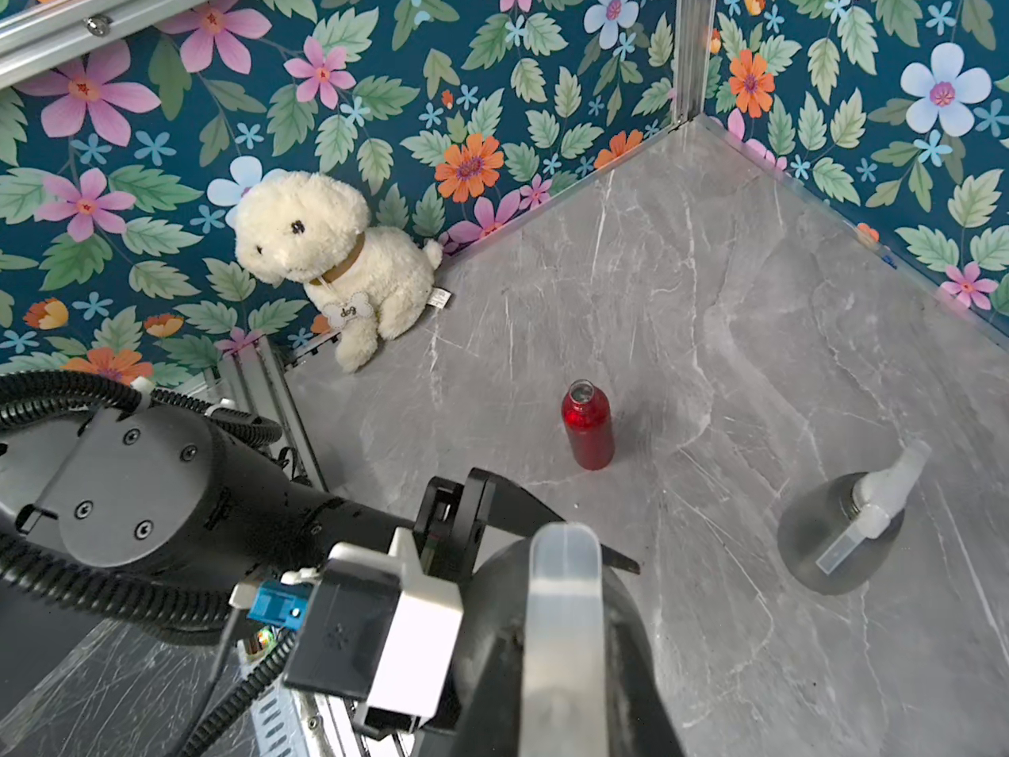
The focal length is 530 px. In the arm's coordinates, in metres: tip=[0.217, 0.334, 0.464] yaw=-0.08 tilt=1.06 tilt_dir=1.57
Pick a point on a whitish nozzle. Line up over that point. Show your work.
Whitish nozzle: at (561, 633)
Where the gripper would land: (551, 659)
Offset right in the picture ~ 0.004 m
Offset up in the picture ~ 0.001 m
Picture right, in the arm's axes = (cos(yaw), sin(yaw)) = (cos(-0.08), sin(-0.08)) = (0.997, -0.080)
Picture up, in the arm's axes = (-sin(yaw), cos(yaw)) = (0.080, 0.997)
Move = offset right * picture right + offset up * picture up = 0.004 * (0.997, -0.080) + 0.001 * (0.080, 0.997) = (0.004, 0.001) m
Goal = tip + move = (0.217, 0.334) + (0.004, 0.001) = (0.221, 0.335) m
Length of the move = sqrt(0.004**2 + 0.001**2) = 0.004 m
Lined up before moving (within 0.02 m)? 0.004 < 0.02, so yes
